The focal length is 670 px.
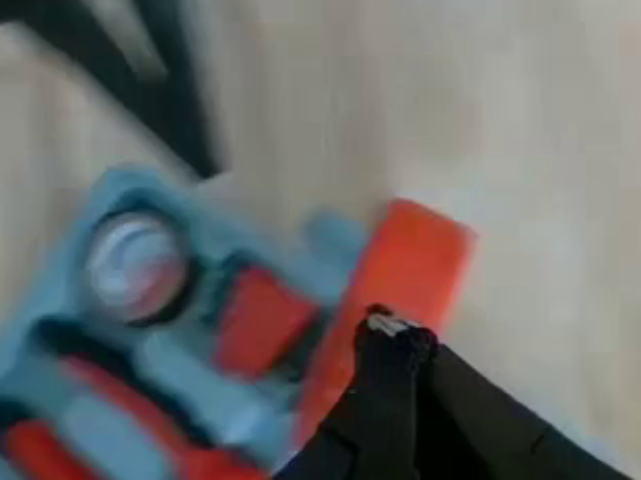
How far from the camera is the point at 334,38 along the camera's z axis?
0.27 m

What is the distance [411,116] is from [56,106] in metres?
0.15

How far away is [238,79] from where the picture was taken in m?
0.27

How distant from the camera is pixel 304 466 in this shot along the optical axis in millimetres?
65

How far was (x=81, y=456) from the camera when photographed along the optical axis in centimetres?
23.3

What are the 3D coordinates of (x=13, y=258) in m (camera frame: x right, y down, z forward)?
(-0.124, 0.008, 0.279)

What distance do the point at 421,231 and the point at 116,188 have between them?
0.518ft

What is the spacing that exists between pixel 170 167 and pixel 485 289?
5.16 inches

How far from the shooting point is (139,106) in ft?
0.52

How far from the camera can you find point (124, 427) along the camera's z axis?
0.23m

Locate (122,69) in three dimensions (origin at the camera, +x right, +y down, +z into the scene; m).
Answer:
(-0.045, -0.039, 0.157)

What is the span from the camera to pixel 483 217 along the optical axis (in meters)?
0.23

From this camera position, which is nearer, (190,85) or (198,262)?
(190,85)

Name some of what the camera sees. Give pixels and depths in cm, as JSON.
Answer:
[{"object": "red tape measure", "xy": [411, 272], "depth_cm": 12.3}]

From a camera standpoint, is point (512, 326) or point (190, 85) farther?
point (512, 326)

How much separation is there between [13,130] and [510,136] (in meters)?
0.21

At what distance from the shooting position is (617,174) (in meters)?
0.22
